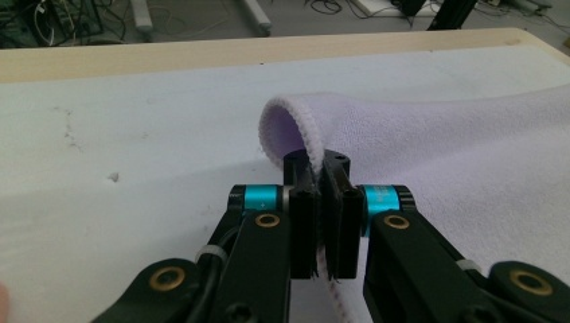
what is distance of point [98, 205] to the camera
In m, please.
0.147
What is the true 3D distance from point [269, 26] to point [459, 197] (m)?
1.550
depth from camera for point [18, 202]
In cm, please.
14.1
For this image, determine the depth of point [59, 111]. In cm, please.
18.1
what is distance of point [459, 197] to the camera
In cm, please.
17.4
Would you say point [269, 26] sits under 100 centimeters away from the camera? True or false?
False.
